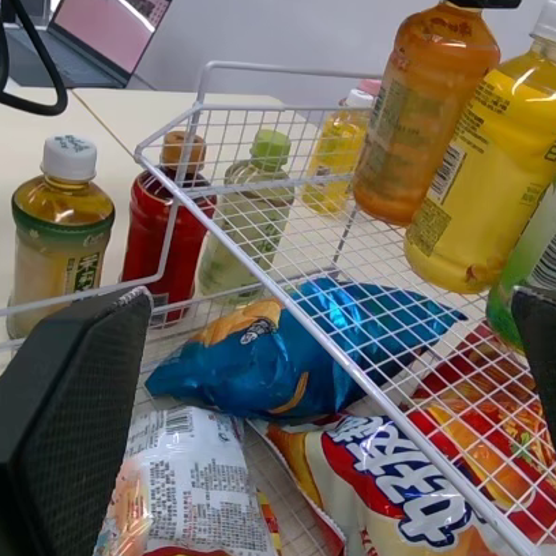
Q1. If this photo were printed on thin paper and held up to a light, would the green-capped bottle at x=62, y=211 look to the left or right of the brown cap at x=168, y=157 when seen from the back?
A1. Right.

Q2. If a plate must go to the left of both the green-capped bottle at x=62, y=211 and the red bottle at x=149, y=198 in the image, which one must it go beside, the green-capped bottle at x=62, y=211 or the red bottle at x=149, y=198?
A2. The green-capped bottle.

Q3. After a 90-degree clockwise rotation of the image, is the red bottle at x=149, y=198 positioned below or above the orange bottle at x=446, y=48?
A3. Above.

